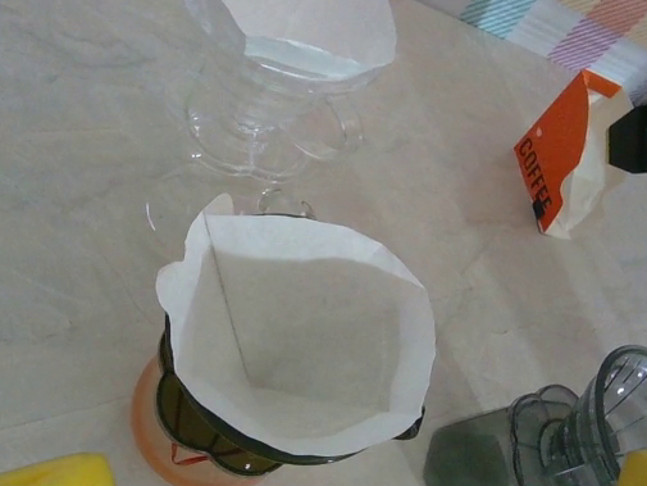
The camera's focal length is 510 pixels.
Question: In a mirrored copy of this image, which would be further left, the coffee filter or the grey grinder? Answer in JSON.
Answer: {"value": "the grey grinder"}

Question: Suppose the camera were aimed squarely at the grey grinder. Which way, right or left, should it pan to center the coffee filter? Answer in JSON.
Answer: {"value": "left"}

Question: With y measured downward from the top of the image, whose center has the lower y number, the grey grinder or the coffee filter? Answer in JSON.
Answer: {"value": "the coffee filter"}

Question: Sliding a ruler held flat across the picture from its bottom edge upward, which of the coffee filter or the grey grinder does the ruler reach first? Answer in JSON.
Answer: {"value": "the grey grinder"}

